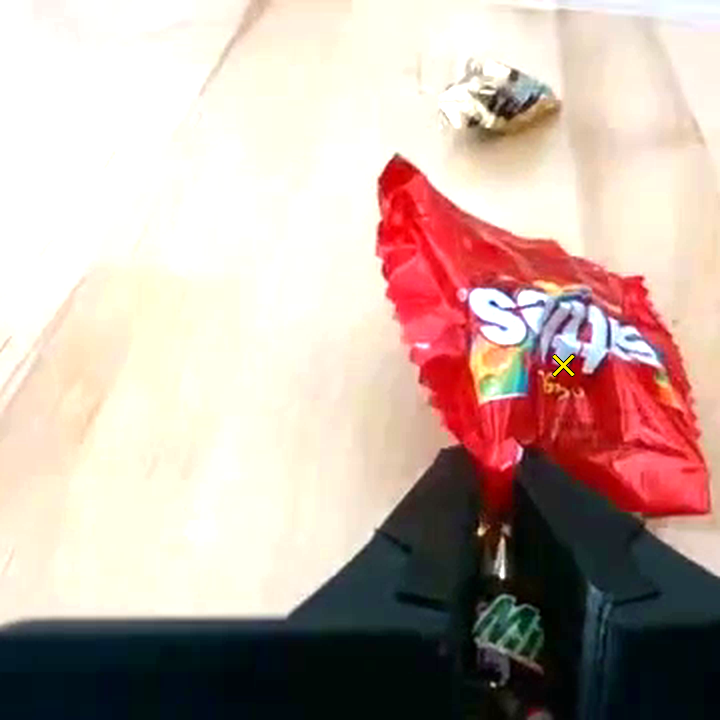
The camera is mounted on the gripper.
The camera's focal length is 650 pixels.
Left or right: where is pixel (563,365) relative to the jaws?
right
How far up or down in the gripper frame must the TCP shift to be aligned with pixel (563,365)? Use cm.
up: 2.0 centimetres
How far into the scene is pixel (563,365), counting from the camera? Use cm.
10.4 centimetres
